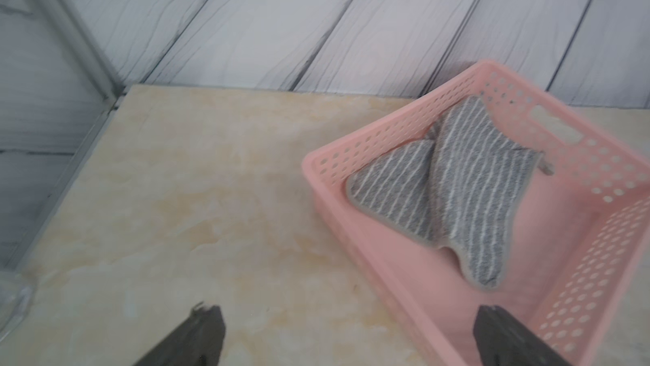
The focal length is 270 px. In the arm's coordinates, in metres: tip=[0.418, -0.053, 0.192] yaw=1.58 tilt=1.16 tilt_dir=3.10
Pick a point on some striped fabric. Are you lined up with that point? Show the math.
Striped fabric: at (443, 188)
Where the gripper would land if lowered straight down: (311, 353)
Gap right in the image ≈ 0.139 m
Gap up in the image ≈ 0.141 m
Image right, in the arm's axes = (cos(yaw), sin(yaw)) = (cos(1.58), sin(1.58)) = (-0.009, 1.000)
Image up, in the arm's axes = (-sin(yaw), cos(yaw)) = (-1.000, -0.009)
Move = gap right × image right + gap up × image up = 0.139 × (-0.009, 1.000) + 0.141 × (-1.000, -0.009) = (-0.142, 0.138) m
New position = tip + move = (0.418, -0.053) + (-0.142, 0.138) = (0.276, 0.085) m
Length of the move = √((-0.142)² + 0.138²) = 0.198 m
Lined up (within 0.02 m)? 0.198 ≥ 0.02, so no
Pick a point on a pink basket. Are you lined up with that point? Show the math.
Pink basket: at (592, 209)
Where the gripper would land if lowered straight down: (311, 353)
Gap right in the image ≈ 0.354 m
Gap up in the image ≈ 0.144 m
Image right, in the arm's axes = (cos(yaw), sin(yaw)) = (cos(1.58), sin(1.58)) = (-0.009, 1.000)
Image up, in the arm's axes = (-sin(yaw), cos(yaw)) = (-1.000, -0.009)
Move = gap right × image right + gap up × image up = 0.354 × (-0.009, 1.000) + 0.144 × (-1.000, -0.009) = (-0.147, 0.353) m
New position = tip + move = (0.418, -0.053) + (-0.147, 0.353) = (0.271, 0.300) m
Length of the move = √((-0.147)² + 0.353²) = 0.382 m
Lined up (within 0.02 m)? 0.382 ≥ 0.02, so no
